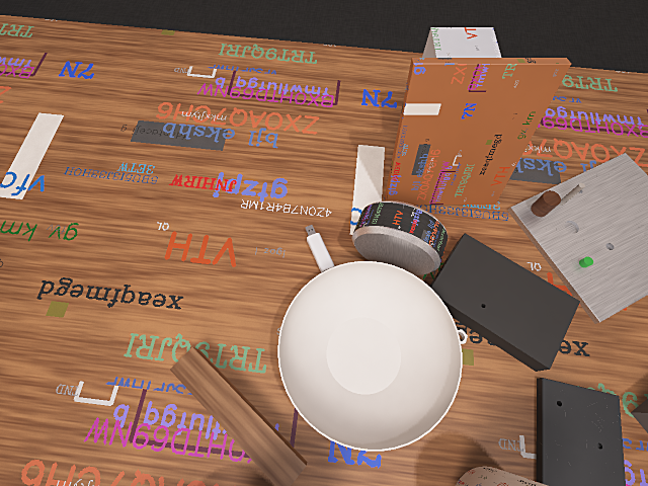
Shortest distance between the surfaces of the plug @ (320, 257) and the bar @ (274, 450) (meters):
0.133 m
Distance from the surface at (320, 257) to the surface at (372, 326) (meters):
0.085 m
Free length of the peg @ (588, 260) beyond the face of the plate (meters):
0.008 m
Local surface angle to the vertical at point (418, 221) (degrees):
78 degrees
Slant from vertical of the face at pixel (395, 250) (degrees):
0 degrees
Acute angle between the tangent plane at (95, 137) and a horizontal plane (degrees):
0 degrees
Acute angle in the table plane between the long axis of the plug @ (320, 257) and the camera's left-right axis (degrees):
67 degrees
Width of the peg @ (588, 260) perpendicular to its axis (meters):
0.009 m
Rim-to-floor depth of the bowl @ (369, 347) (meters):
0.047 m
